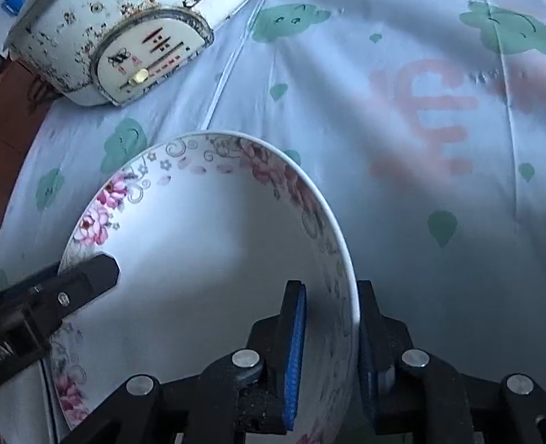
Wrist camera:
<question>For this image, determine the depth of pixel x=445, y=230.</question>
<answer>12.1 cm</answer>
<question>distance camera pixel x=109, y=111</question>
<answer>27.8 cm</answer>
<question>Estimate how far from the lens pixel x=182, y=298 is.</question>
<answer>16.7 cm</answer>
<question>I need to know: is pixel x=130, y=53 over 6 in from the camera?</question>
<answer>yes</answer>
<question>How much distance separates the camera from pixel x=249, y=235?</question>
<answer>15.8 cm</answer>
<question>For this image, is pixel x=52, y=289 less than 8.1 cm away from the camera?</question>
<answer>no</answer>
